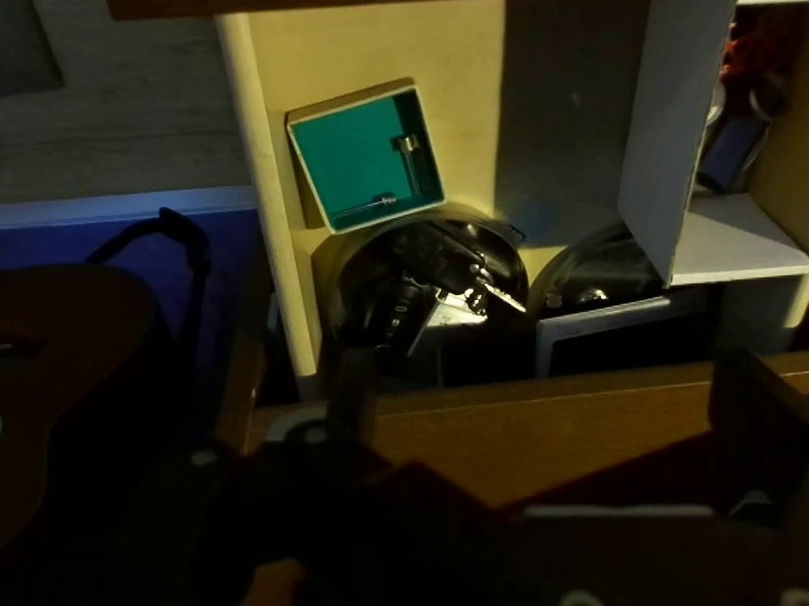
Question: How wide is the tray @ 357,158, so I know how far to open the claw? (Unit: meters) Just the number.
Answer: 0.072

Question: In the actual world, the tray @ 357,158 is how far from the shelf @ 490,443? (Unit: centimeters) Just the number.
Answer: 17.3

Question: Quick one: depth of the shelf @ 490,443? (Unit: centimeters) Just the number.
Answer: 33.7

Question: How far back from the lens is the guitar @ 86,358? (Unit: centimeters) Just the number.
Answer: 70.8

